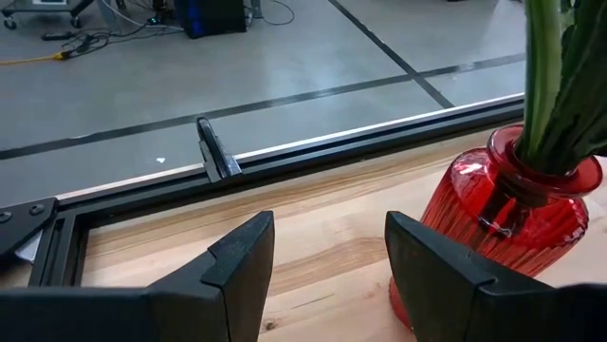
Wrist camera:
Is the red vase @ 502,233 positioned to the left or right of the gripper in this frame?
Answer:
right
